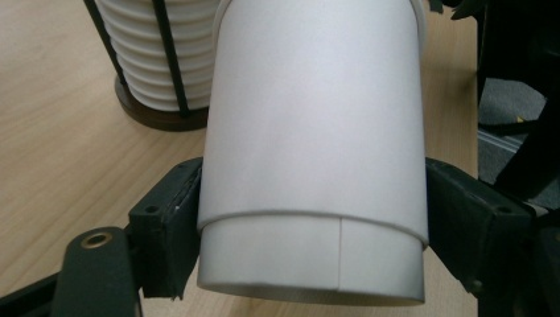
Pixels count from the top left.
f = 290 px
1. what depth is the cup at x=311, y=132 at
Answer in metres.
0.062 m
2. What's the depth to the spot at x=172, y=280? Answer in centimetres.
7.0 cm
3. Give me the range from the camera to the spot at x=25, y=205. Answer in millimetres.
179 mm
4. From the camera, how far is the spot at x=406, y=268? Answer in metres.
0.060 m
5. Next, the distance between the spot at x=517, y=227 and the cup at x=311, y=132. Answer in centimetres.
4.5 cm
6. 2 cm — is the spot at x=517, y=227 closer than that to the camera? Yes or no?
no
